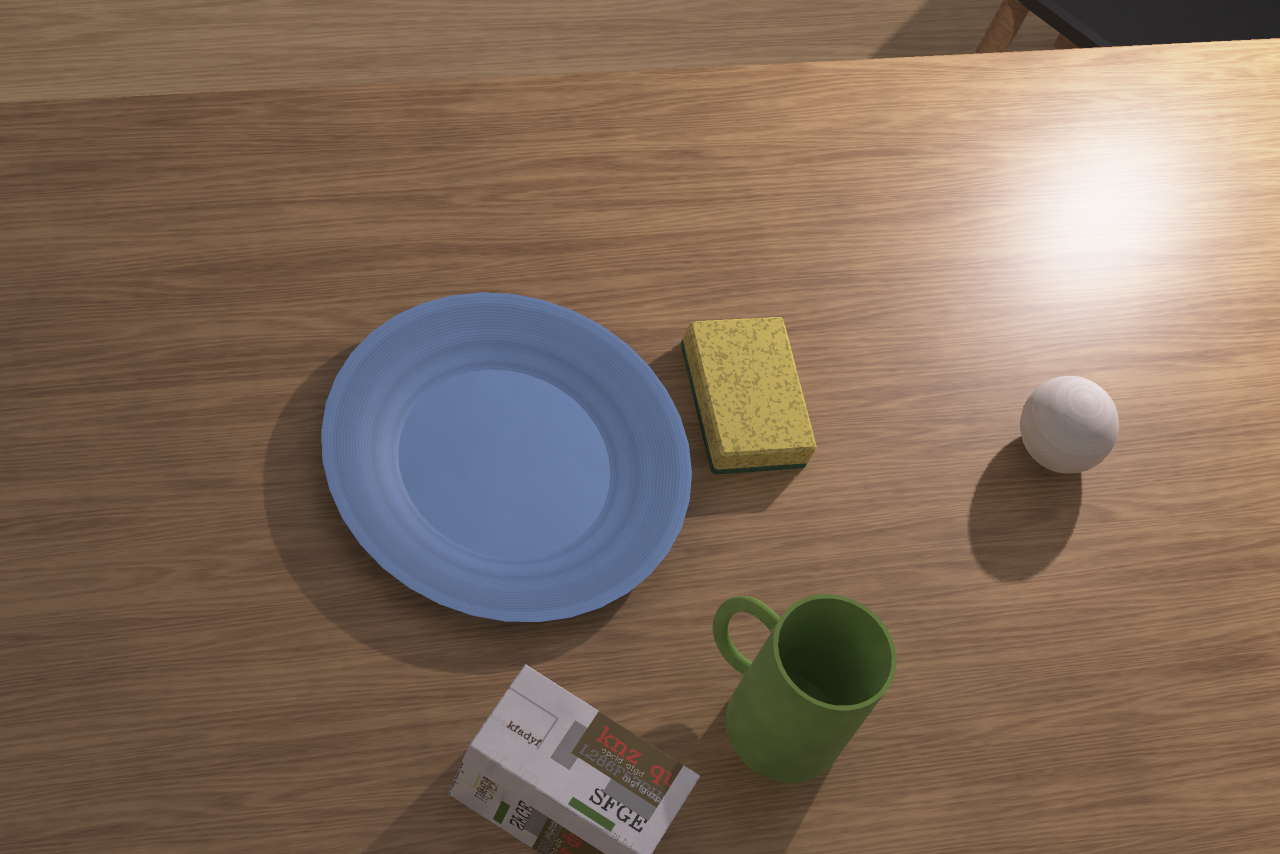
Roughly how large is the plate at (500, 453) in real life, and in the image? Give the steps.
Physical span ≈ 24.3 cm
Edge pixels: (341, 369), (671, 544)
Span in pixels = √((671 - 341)² + (544 - 369)²) = 374 px
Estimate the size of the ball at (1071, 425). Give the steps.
Physical span ≈ 6.5 cm
Edge pixels: (1020, 425), (1118, 425)
Span in pixels = 1118 - 1020 = 98 px
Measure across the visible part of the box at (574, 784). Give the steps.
Physical span ≈ 12.3 cm
Edge pixels: (482, 726), (659, 839)
Span in pixels = √((659 - 482)² + (839 - 726)²) = 210 px
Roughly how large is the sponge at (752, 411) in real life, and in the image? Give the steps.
Physical span ≈ 10.8 cm
Edge pixels: (730, 319), (766, 470)
Span in pixels = √((766 - 730)² + (470 - 319)²) = 155 px
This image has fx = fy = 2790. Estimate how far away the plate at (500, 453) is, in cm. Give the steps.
Depth = focal length · physical span / span in pixels = 2790 · 24.3 / 374 = 181.3 cm
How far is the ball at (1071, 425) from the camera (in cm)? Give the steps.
Depth = focal length · physical span / span in pixels = 2790 · 6.5 / 98 = 185.1 cm
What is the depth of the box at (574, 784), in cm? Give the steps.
Depth = focal length · physical span / span in pixels = 2790 · 12.3 / 210 = 163.4 cm
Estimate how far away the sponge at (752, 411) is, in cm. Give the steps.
Depth = focal length · physical span / span in pixels = 2790 · 10.8 / 155 = 194.4 cm
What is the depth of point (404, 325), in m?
1.84
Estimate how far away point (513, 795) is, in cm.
165.7
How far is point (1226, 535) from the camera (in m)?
1.93
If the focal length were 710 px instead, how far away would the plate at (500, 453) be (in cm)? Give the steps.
Depth = focal length · physical span / span in pixels = 710 · 24.3 / 374 = 46.1 cm
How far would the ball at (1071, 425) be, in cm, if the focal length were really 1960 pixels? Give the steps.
Depth = focal length · physical span / span in pixels = 1960 · 6.5 / 98 = 130.0 cm
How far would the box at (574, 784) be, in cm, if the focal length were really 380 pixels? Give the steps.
Depth = focal length · physical span / span in pixels = 380 · 12.3 / 210 = 22.3 cm
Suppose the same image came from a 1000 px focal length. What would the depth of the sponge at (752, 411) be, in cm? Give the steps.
Depth = focal length · physical span / span in pixels = 1000 · 10.8 / 155 = 69.7 cm
